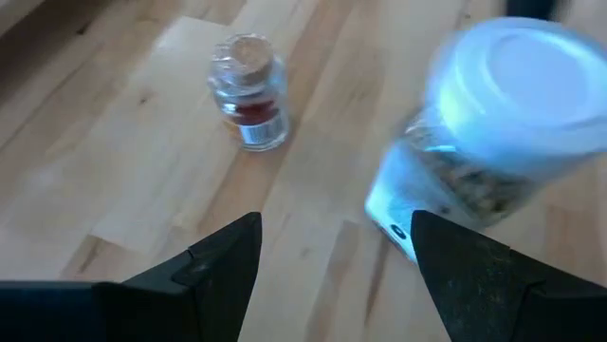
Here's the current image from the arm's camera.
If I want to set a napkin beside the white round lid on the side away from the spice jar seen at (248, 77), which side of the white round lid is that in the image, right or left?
right
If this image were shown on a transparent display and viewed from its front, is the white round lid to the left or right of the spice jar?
right
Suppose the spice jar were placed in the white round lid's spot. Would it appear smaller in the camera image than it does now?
no
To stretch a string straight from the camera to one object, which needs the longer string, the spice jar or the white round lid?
the spice jar
